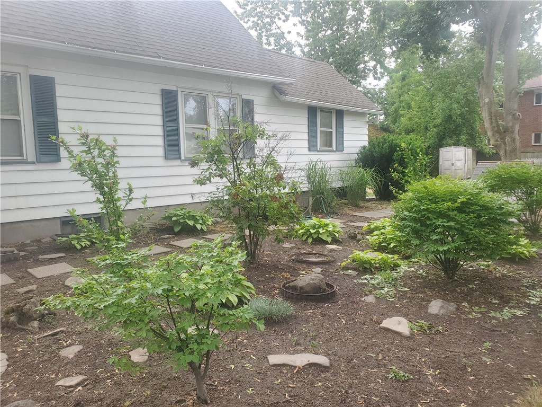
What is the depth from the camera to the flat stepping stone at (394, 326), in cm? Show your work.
Opposite edges: (379, 324), (410, 335)
Real span parallel to the image plane ≈ 25.3 cm
Apparent span = √((410 - 379)² + (335 - 324)²) = 33 px
Focal length ≈ 410 px
Distance from the camera = focal length · real span / apparent span = 410 · 25.3 / 33 = 314.3 cm
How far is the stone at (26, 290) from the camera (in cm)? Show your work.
Opposite edges: (16, 292), (36, 286)
Real span parallel to the image plane ≈ 21.7 cm
Apparent span = √((36 - 16)² + (292 - 286)²) = 21 px
Distance from the camera = focal length · real span / apparent span = 410 · 21.7 / 21 = 423.7 cm
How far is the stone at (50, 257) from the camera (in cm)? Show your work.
Opposite edges: (38, 258), (66, 255)
Real span parallel to the image plane ≈ 38.2 cm
Apparent span = √((66 - 38)² + (258 - 255)²) = 28 px
Distance from the camera = focal length · real span / apparent span = 410 · 38.2 / 28 = 559.4 cm
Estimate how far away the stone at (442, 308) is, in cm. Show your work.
Opposite edges: (428, 305), (455, 311)
Real span parallel to the image plane ≈ 24.0 cm
Apparent span = √((455 - 428)² + (311 - 305)²) = 28 px
Distance from the camera = focal length · real span / apparent span = 410 · 24.0 / 28 = 351.4 cm
